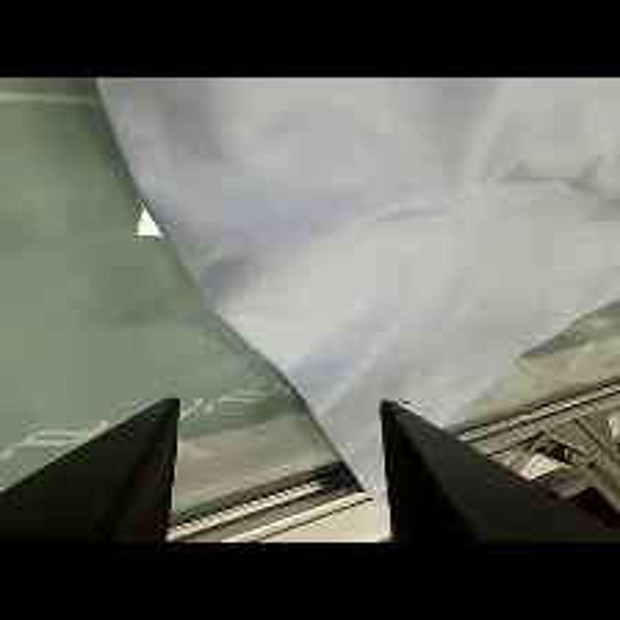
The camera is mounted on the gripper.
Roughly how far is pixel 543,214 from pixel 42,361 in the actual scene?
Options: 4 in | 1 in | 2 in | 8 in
8 in
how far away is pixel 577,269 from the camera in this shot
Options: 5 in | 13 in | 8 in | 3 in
13 in
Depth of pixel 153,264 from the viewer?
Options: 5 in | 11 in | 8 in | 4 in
8 in
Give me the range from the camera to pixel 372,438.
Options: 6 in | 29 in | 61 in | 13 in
13 in
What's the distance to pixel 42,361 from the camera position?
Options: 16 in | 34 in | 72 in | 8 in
8 in
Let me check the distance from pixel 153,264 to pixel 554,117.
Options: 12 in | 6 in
6 in
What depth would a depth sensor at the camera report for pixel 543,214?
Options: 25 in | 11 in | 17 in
11 in
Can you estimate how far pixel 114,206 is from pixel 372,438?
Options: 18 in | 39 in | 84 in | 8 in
8 in
